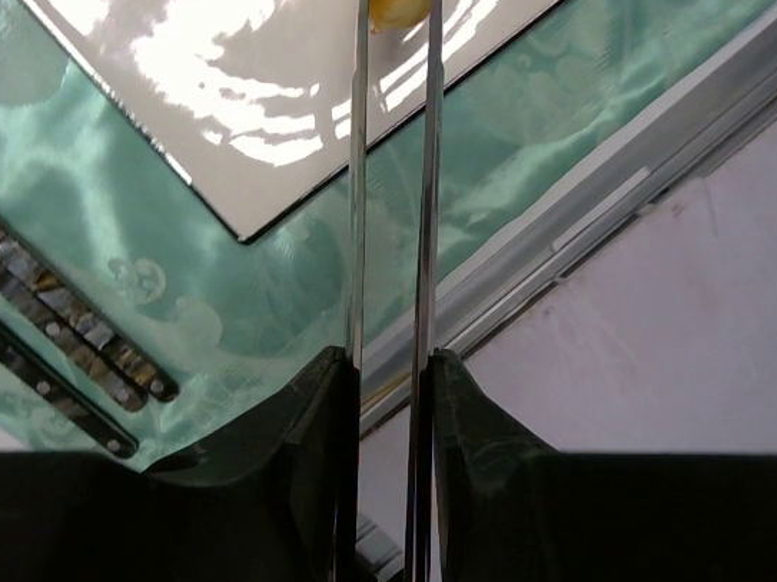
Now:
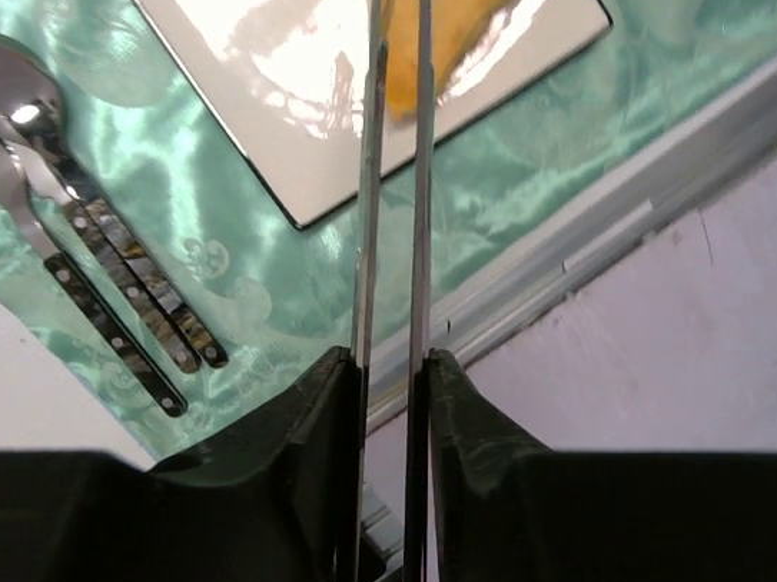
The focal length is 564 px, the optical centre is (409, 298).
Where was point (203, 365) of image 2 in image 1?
[151, 400]
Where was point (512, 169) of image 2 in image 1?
[492, 146]
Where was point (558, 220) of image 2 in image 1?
[546, 200]
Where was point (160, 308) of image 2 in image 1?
[89, 344]
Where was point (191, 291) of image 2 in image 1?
[124, 318]
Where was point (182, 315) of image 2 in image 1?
[117, 349]
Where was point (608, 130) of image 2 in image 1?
[601, 92]
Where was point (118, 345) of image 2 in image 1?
[44, 390]
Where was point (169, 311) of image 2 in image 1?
[100, 346]
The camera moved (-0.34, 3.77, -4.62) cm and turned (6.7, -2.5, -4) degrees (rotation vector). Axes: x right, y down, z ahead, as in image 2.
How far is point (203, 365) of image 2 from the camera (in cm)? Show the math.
Match in image 1: (151, 400)
Lens distortion: small
Corrected for the turn = (151, 400) rotated by (-6.7, 2.5, 4) degrees = (165, 449)
Shift in y = 449 − 365 = 84 px
Pixels from centre = 449 − 298 = 151 px
Depth = (focal length × move down − pixels from centre × move ahead) ÷ shift = (564 × 3.77 − 151 × (-4.62)) ÷ 84 = (2126.28 − (-697.62)) ÷ 84 = 2823.9 ÷ 84 = 33.6 cm
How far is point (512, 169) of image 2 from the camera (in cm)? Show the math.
Match in image 1: (492, 146)
Lens distortion: small
Corrected for the turn = (492, 146) rotated by (-6.7, 2.5, 4) degrees = (523, 221)
Shift in y = 221 − 169 = 52 px
Pixels from centre = 221 − 298 = -77 px
Depth = (focal length × move down − pixels from centre × move ahead) ÷ shift = (564 × 3.77 − (-77) × (-4.62)) ÷ 52 = (2126.28 − 355.74) ÷ 52 = 1770.54 ÷ 52 = 34.0 cm
